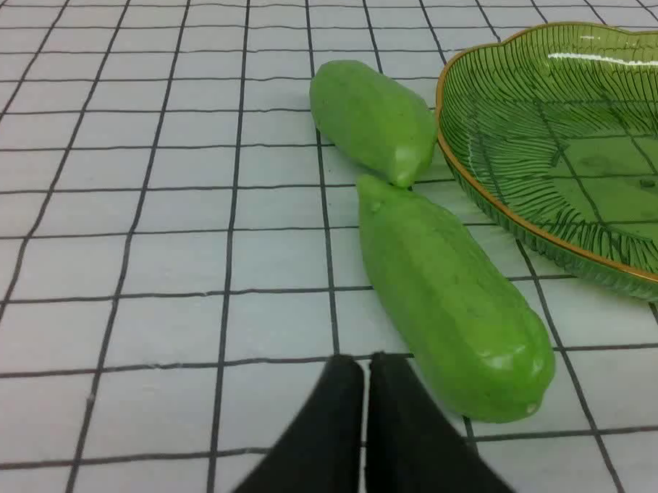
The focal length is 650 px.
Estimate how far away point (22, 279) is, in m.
0.297
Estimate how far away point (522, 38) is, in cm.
41.5
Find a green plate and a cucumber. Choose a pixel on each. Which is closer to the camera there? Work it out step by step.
Green plate: pixel (626, 139), depth ≈ 40.0 cm
Cucumber: pixel (465, 320), depth ≈ 23.2 cm
Depths: 23.2 < 40.0
Closer to the camera: cucumber
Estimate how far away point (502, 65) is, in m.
0.412
